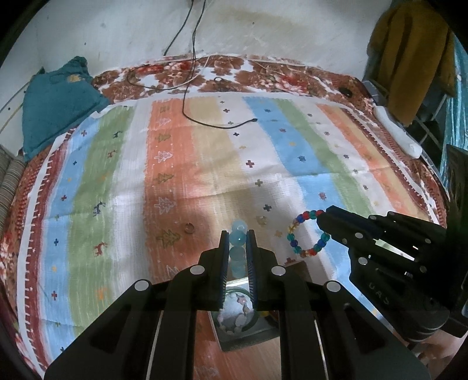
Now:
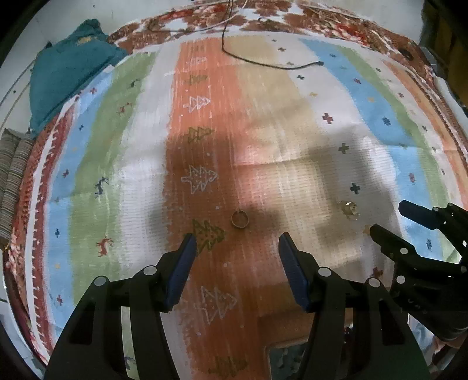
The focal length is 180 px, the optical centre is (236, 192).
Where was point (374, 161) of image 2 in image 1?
[283, 188]
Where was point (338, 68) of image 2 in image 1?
[269, 122]
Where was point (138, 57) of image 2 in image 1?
[119, 110]
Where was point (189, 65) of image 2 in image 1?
[158, 124]
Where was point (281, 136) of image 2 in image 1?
[216, 179]
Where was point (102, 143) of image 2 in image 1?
[96, 178]
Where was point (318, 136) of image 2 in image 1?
[240, 177]
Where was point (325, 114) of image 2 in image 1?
[248, 161]
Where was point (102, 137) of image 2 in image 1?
[95, 174]
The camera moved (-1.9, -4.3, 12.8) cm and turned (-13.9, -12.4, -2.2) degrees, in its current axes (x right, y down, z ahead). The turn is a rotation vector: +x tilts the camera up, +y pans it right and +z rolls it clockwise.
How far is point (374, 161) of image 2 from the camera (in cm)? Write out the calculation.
In image 1: (283, 188)
Lens distortion: too large to triangulate
Depth by eye ≈ 19.8 cm
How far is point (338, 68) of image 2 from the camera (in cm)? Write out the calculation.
In image 1: (269, 122)
Lens distortion: too large to triangulate
Depth by eye ≈ 28.3 cm
